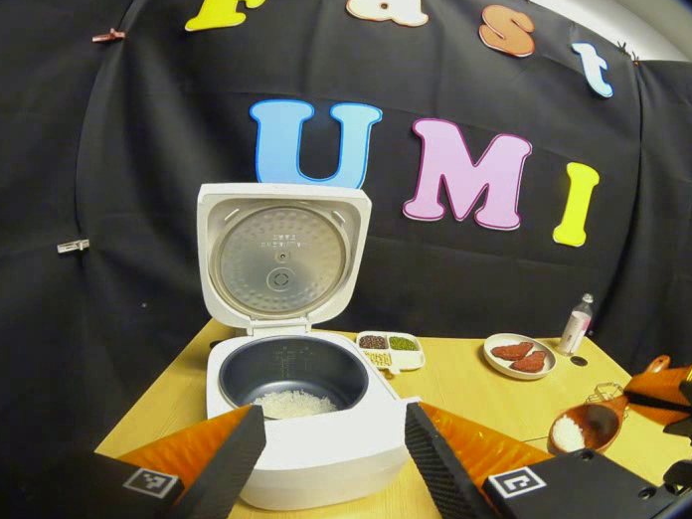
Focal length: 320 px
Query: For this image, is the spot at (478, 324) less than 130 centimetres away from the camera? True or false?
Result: true
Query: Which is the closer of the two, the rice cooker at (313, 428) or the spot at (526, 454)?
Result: spot at (526, 454)
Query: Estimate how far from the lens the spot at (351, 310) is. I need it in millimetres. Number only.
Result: 873
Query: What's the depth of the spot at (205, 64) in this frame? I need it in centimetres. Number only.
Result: 64.0
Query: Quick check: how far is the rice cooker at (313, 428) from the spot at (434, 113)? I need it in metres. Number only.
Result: 0.813
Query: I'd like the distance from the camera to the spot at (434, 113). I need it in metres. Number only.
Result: 0.728
